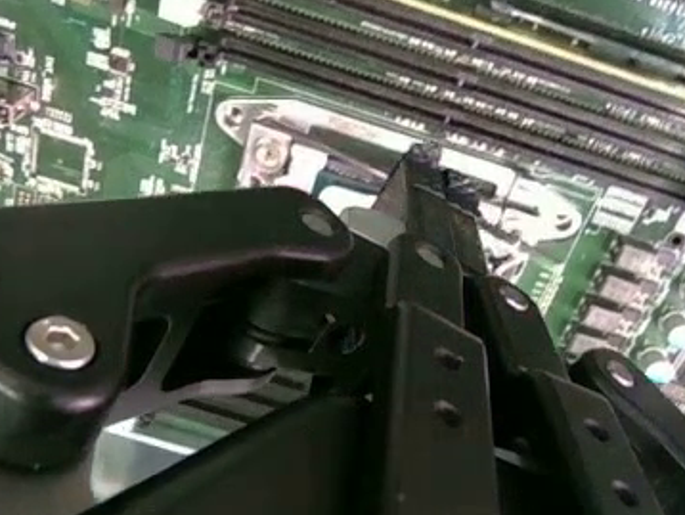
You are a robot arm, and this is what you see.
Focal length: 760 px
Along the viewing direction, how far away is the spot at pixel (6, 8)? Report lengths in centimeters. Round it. 20 centimeters
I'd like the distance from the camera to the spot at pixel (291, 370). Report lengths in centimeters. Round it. 11 centimeters
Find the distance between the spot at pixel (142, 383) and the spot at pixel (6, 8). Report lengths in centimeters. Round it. 14 centimeters
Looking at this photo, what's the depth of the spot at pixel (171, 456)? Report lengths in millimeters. 257 millimeters
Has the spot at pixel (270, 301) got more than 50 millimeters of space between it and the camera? Yes
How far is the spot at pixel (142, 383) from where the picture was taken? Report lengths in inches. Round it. 4 inches
